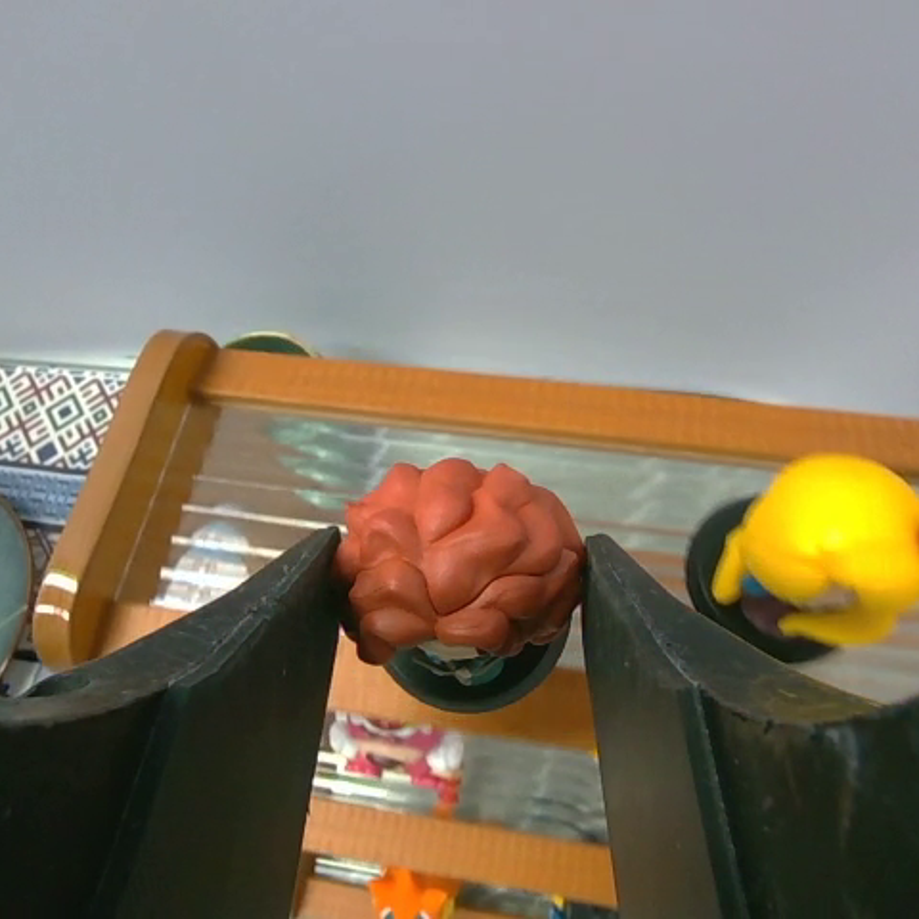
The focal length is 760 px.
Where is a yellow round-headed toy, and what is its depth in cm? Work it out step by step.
Pixel: (835, 550)
Endpoints: (753, 501), (910, 608)
Span in pixels = sqrt((910 - 753)**2 + (608 - 501)**2) = 190 px
Physical span ~ 3.7 cm
Depth = focal length * physical span / span in pixels = 760 * 3.7 / 190 = 14.8 cm
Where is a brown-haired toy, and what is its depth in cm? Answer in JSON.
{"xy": [460, 560], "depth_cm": 11.8}
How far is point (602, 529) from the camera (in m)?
0.21
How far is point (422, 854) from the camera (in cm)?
29.6
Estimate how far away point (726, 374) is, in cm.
53.3
